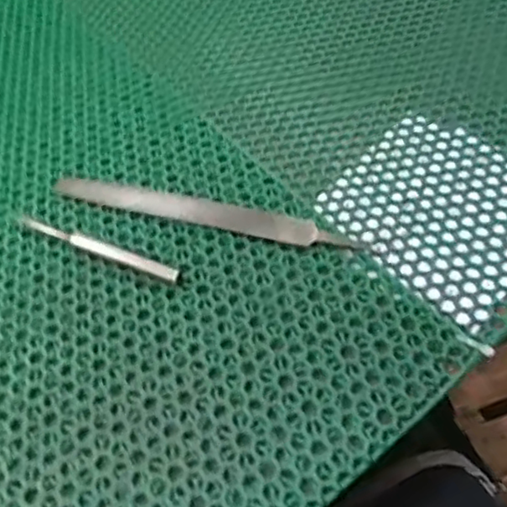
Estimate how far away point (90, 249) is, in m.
0.436
